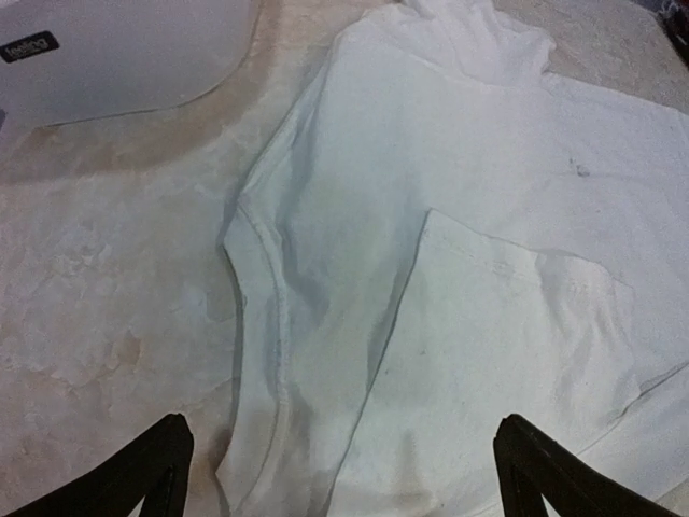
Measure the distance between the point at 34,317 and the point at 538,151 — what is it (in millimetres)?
383

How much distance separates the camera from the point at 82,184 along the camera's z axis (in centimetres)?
21.3

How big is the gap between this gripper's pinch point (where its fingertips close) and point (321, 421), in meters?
0.097

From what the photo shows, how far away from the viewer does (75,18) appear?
0.128 m

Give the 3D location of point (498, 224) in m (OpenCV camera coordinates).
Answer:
(0.103, -0.018, 0.224)

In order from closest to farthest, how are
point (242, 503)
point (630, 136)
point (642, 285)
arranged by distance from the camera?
point (242, 503) < point (642, 285) < point (630, 136)

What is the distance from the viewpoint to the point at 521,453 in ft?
0.252

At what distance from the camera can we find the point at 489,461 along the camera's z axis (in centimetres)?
17.7

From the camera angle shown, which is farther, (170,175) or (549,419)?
(170,175)

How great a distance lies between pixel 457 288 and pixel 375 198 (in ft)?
0.240

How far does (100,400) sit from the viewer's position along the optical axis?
0.174 metres

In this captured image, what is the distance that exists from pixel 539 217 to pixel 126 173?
287 mm

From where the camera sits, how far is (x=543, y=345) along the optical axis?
0.654 ft

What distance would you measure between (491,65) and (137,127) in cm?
29.3

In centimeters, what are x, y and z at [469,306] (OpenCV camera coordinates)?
(7.5, 3.2, 20.5)

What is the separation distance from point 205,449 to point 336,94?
0.246 m

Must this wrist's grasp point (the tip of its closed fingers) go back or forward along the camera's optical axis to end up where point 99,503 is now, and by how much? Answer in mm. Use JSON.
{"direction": "back", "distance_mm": 44}

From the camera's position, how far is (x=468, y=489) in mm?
172

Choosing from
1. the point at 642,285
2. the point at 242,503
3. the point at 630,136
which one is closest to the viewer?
the point at 242,503

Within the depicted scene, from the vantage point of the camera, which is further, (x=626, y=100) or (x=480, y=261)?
(x=626, y=100)

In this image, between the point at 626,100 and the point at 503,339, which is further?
the point at 626,100

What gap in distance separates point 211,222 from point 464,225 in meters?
0.156

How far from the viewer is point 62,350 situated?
180mm

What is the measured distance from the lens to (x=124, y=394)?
0.580 ft

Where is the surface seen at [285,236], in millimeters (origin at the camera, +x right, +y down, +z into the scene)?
(-33, -9, 211)

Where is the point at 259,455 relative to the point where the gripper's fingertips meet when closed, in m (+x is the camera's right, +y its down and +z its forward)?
(-0.044, 0.056, 0.080)

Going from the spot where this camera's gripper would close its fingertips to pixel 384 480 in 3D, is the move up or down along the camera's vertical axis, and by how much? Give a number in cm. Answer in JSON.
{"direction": "down", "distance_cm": 7.2}
